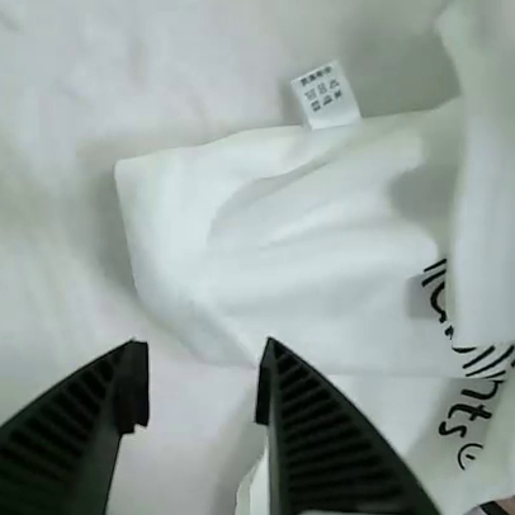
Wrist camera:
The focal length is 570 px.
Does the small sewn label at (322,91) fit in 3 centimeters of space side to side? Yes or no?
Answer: Yes.
